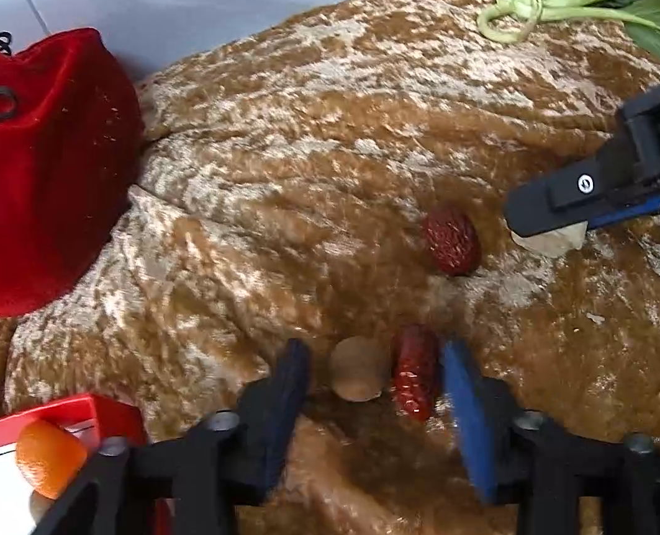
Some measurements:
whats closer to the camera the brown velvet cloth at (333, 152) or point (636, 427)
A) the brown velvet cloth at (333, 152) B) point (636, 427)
B) point (636, 427)
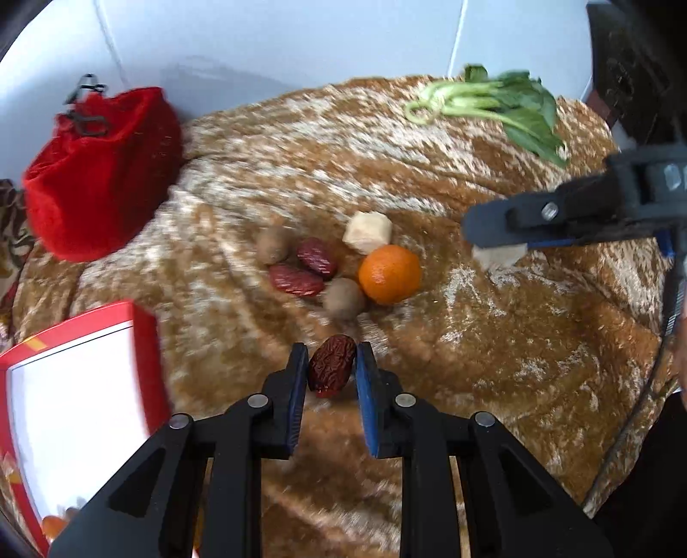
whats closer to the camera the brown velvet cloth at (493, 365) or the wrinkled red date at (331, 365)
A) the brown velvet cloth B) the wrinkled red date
B) the wrinkled red date
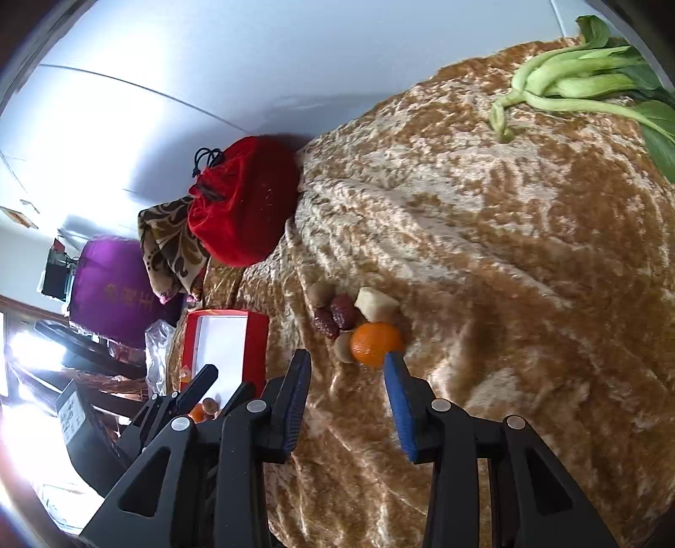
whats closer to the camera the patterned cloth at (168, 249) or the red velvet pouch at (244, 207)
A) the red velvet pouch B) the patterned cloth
A) the red velvet pouch
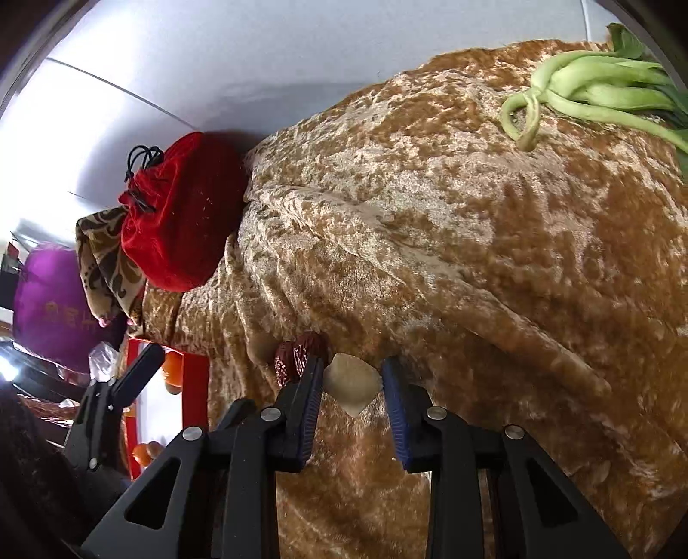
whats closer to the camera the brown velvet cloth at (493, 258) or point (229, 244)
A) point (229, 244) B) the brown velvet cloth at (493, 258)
B) the brown velvet cloth at (493, 258)
